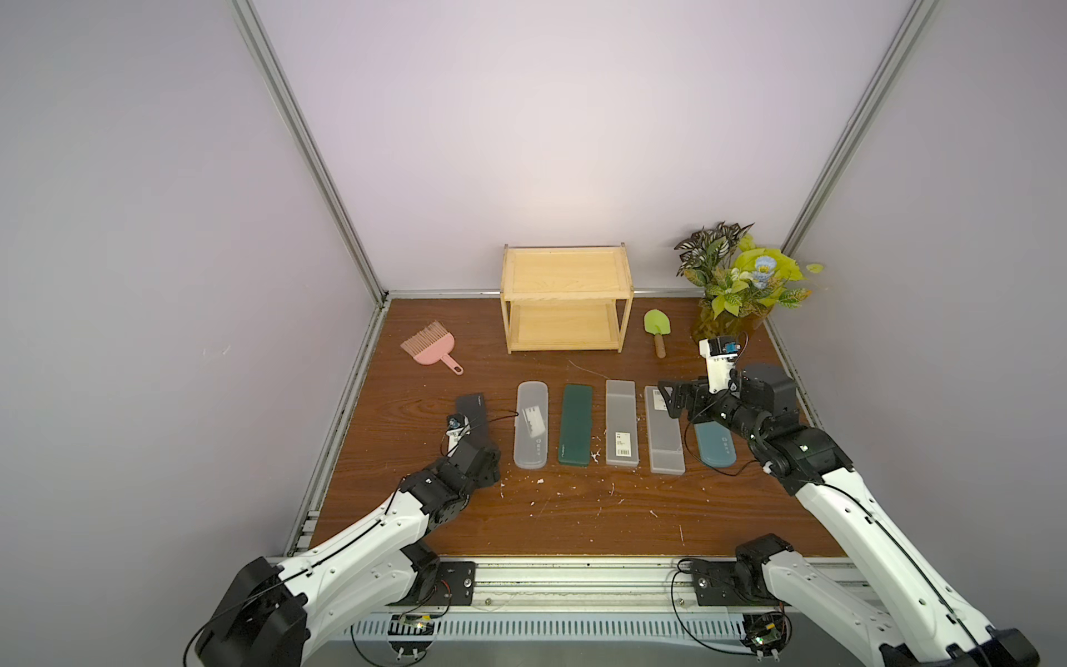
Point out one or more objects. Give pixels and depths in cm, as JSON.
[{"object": "frosted pencil case with barcode", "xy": [621, 395], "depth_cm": 98.8}, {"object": "dark green pencil case", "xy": [575, 443], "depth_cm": 90.4}, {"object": "green trowel with wooden handle", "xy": [657, 323], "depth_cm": 115.7}]
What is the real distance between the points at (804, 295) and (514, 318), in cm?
71.6
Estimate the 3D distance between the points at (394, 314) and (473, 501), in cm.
61.5
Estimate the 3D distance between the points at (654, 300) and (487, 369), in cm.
55.3
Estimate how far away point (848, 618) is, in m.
0.504
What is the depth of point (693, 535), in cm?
80.7
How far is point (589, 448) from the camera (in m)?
0.899
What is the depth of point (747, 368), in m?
0.577
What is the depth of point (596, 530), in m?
0.811
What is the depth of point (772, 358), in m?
1.094
